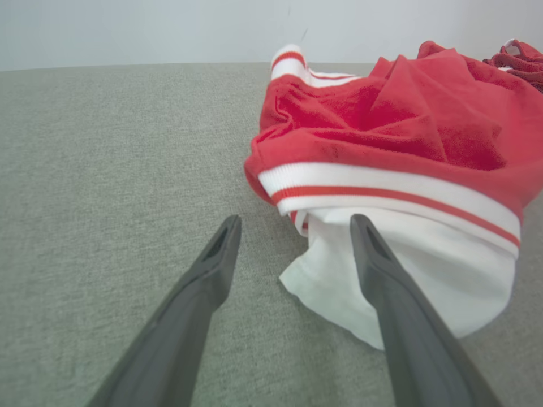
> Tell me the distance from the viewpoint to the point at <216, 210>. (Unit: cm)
about 15.9 cm
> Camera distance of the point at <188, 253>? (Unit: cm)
about 14.0 cm
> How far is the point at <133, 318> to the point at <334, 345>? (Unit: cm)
about 8.9 cm
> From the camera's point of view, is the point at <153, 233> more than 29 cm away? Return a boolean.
false
